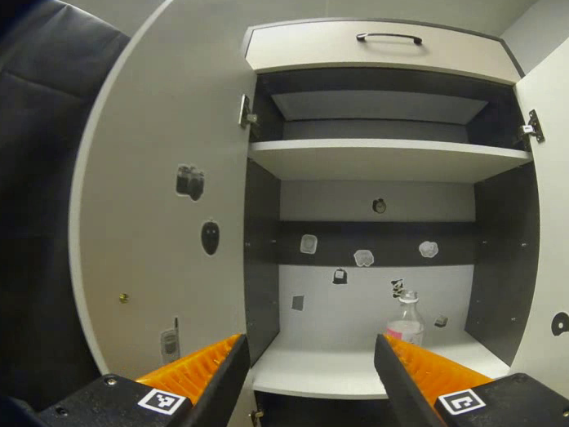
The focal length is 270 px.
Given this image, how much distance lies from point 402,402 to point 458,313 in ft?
1.909

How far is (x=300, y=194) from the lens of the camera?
589 millimetres

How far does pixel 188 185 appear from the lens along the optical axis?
0.227m

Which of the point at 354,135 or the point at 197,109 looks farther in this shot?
the point at 354,135

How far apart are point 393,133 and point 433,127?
11.7 centimetres

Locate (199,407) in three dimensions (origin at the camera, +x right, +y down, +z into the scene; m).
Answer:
(-0.036, 0.083, 0.070)

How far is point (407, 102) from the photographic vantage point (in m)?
0.450

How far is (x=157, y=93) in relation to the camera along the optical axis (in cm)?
17.1

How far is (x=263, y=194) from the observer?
0.472 m

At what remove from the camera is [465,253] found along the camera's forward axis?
499 mm

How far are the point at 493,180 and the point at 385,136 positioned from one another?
0.275m

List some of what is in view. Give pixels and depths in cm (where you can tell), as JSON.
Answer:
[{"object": "glass bottle", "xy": [404, 322]}, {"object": "open cabinet", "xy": [381, 163], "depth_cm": 41.7}]

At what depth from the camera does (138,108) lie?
0.153 m

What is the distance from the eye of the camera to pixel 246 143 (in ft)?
1.170

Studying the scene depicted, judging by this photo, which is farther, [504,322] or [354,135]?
[354,135]

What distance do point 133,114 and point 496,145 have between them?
57.7 cm

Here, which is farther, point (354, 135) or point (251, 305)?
point (354, 135)

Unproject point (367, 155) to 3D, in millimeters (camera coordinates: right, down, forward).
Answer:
(124, -101, 374)
